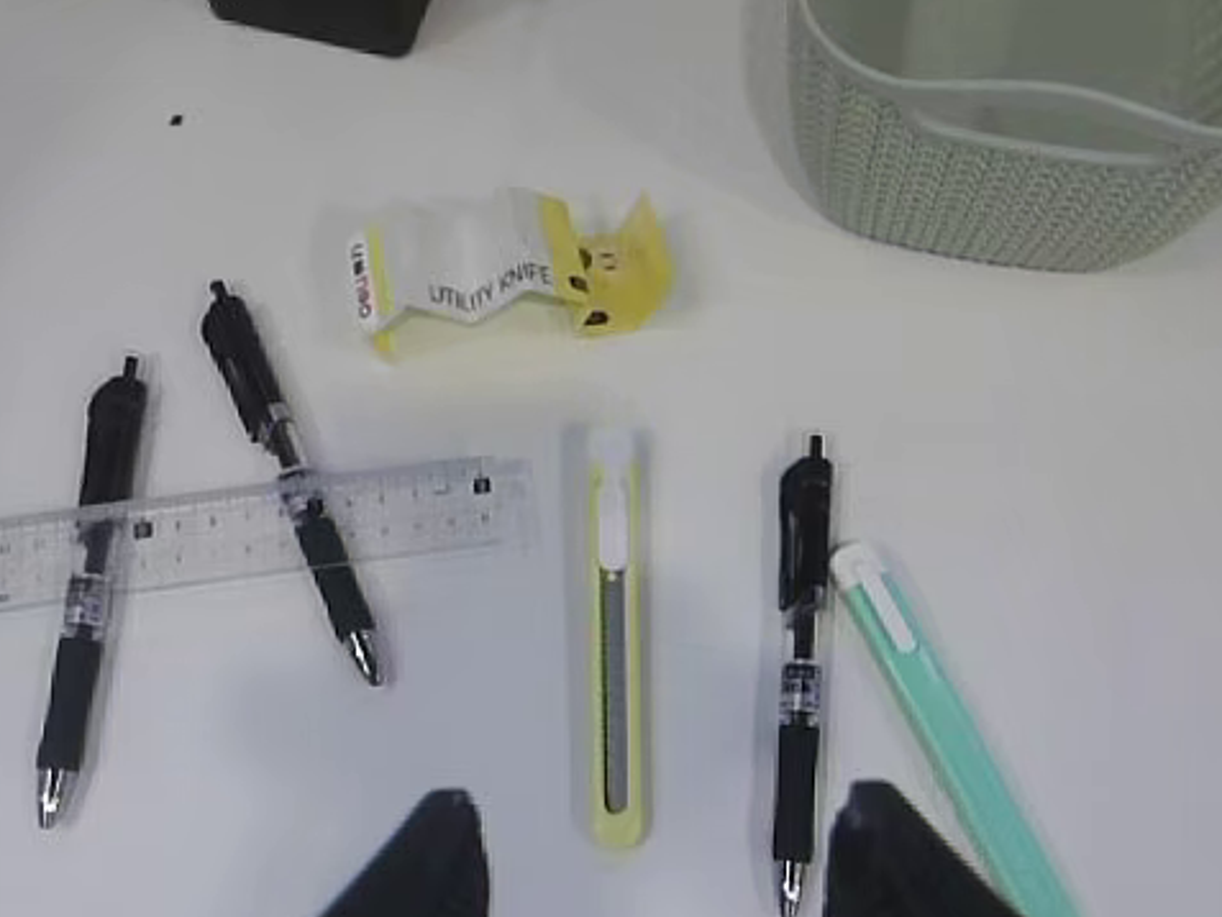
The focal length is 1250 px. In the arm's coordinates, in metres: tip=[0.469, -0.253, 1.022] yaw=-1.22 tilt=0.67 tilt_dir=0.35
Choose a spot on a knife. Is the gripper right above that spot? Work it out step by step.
Knife: at (618, 662)
Spot straight below the gripper: (635, 851)
Gap right in the image ≈ -0.004 m
Gap up in the image ≈ 0.054 m
Image right, in the arm's axes = (cos(yaw), sin(yaw)) = (cos(-1.22), sin(-1.22)) = (0.344, -0.939)
Image up, in the arm's axes = (-sin(yaw), cos(yaw)) = (0.939, 0.344)
Move = gap right × image right + gap up × image up = -0.004 × (0.344, -0.939) + 0.054 × (0.939, 0.344) = (0.049, 0.022) m
Target = tip + move = (0.469, -0.253) + (0.049, 0.022) = (0.518, -0.231) m
Distance to move = √(0.049² + 0.022²) = 0.054 m
Lined up (within 0.02 m)? 0.054 ≥ 0.02, so no
